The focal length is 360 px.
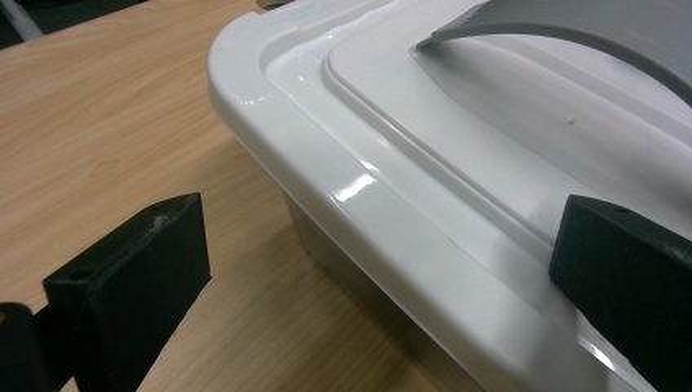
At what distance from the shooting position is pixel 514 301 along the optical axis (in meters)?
0.079

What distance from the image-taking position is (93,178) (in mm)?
254

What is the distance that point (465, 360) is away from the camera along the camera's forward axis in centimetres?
7.9

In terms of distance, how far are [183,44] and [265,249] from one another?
24.0 cm

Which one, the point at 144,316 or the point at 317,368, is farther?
the point at 317,368

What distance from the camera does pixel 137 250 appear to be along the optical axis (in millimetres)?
65

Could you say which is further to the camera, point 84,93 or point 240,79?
point 84,93

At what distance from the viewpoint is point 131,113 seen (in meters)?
0.291

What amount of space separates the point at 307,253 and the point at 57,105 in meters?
0.250

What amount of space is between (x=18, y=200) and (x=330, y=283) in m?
0.222

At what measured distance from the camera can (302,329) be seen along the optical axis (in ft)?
0.669

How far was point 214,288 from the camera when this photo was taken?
8.43 inches

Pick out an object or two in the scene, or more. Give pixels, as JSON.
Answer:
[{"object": "lid", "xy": [490, 164]}]

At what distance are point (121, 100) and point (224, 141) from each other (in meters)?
0.104

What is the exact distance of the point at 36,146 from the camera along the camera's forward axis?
10.52 inches

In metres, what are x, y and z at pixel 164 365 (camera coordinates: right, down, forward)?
(-0.099, 0.091, 0.190)

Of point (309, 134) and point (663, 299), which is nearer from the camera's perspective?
point (663, 299)

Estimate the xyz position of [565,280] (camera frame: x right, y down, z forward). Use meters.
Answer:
(0.052, 0.020, 0.083)
